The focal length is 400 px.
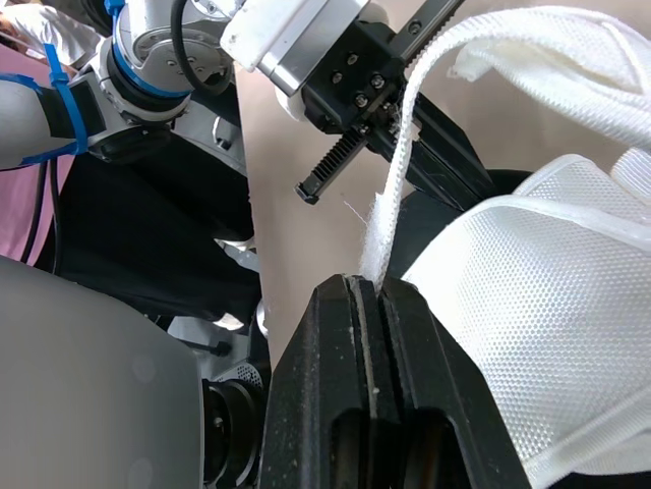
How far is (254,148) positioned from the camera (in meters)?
0.34

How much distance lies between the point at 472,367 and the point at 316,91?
13.8cm

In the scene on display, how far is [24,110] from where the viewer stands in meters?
0.26

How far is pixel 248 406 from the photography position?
0.36m

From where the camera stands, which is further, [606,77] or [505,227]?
[505,227]

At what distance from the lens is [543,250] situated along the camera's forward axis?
0.13m

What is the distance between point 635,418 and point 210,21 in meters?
0.23

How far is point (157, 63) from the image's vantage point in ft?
0.76

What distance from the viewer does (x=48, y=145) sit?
0.923 feet

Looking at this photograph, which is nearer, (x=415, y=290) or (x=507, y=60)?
(x=415, y=290)

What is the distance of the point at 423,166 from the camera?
0.544 feet

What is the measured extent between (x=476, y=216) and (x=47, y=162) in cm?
34.8

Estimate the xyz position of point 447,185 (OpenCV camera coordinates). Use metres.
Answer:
(0.050, -0.025, 0.163)

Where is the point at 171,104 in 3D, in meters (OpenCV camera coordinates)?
(-0.109, -0.101, 0.279)

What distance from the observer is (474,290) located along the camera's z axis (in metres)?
0.13

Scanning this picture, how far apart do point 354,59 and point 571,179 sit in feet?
0.31

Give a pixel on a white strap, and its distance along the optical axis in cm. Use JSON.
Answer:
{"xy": [392, 229], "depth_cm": 9.0}

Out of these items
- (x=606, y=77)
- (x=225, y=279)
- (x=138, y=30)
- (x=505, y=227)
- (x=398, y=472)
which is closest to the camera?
(x=398, y=472)
